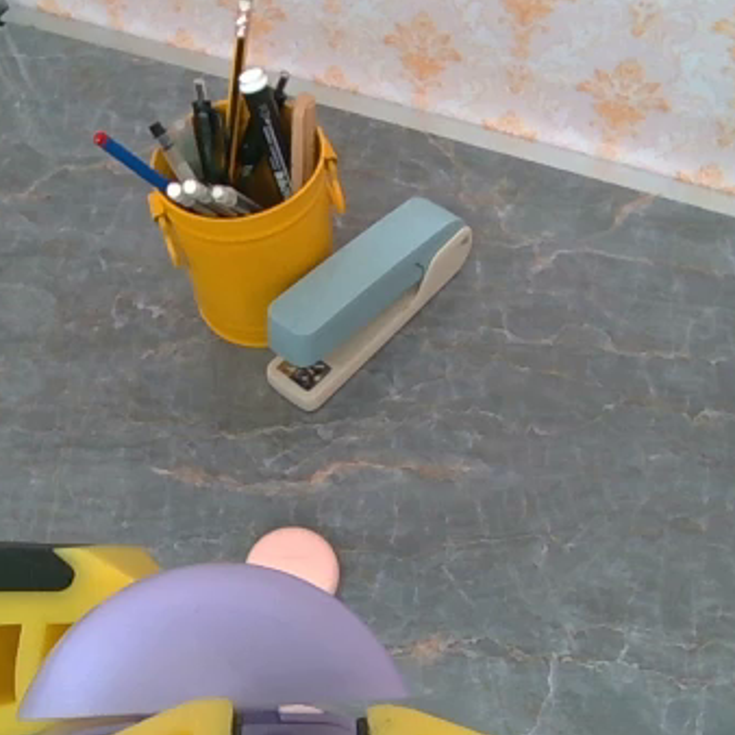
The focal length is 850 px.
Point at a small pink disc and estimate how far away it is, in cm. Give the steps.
Pixel: (294, 551)
Endpoints: (258, 539), (338, 568)
Size in pixels = √((338 − 258)² + (568 − 539)²) = 85 px
True size ≈ 4.4 cm
Depth = focal length × true size ÷ size in pixels = 850 × 4.4 ÷ 85 = 44.0 cm
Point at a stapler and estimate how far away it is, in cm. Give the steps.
Pixel: (357, 299)
Endpoints: (270, 379), (446, 211)
Size in pixels = √((446 − 270)² + (379 − 211)²) = 243 px
True size ≈ 14.5 cm
Depth = focal length × true size ÷ size in pixels = 850 × 14.5 ÷ 243 = 50.7 cm
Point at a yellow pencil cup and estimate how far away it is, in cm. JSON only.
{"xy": [242, 262], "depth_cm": 46.1}
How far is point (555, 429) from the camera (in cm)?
48.3
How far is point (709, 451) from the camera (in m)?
0.467
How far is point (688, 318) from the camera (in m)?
0.511
